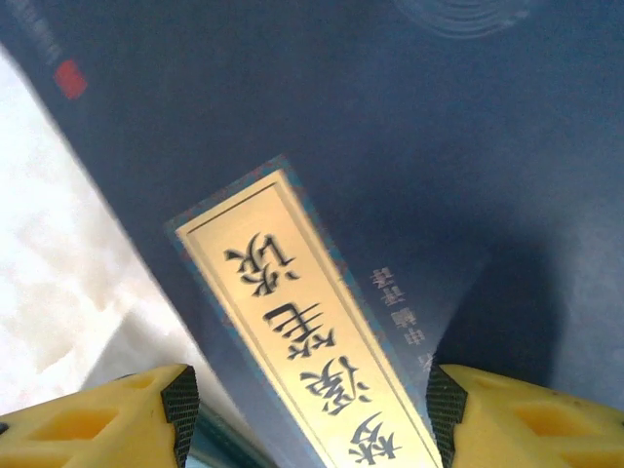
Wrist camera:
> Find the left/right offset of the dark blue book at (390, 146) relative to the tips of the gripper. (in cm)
right by 1.6 cm
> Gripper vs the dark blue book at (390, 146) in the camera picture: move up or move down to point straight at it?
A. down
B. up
B. up
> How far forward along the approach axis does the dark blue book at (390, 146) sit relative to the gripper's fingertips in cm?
1.3 cm
